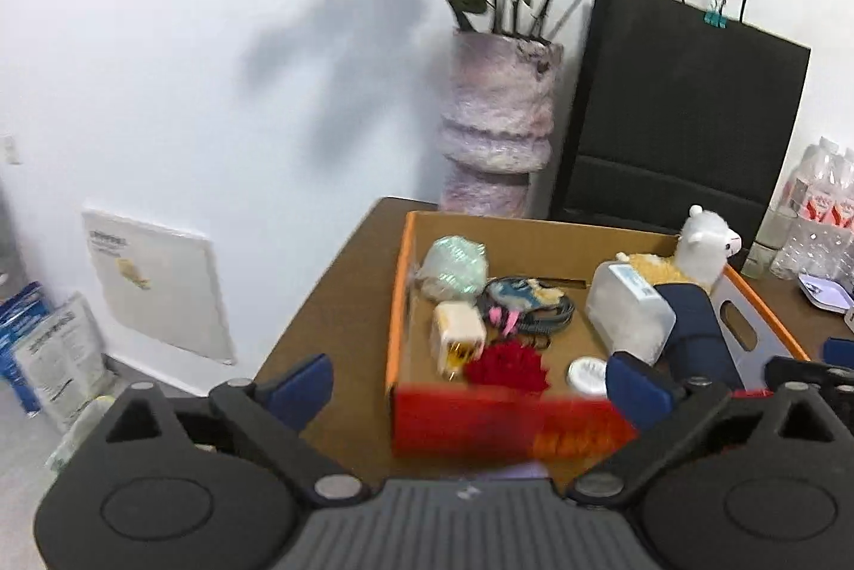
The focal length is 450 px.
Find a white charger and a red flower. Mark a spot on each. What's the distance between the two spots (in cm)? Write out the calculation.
White charger: pixel (457, 334), depth ~ 31.1 cm
Red flower: pixel (508, 370), depth ~ 29.7 cm
Gap across the image ~ 4.2 cm
Depth gap = 31.1 - 29.7 = 1.4 cm
Distance = sqrt(gap across the image**2 + depth gap**2) = sqrt(4.2**2 + 1.4**2) = 4.4 cm
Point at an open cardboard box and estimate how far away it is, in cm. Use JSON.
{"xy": [398, 301], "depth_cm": 28.7}
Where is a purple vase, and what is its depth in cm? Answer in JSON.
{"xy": [499, 116], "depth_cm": 43.1}
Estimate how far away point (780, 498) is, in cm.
4.6
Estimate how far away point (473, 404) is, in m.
0.225
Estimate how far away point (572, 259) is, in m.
0.446
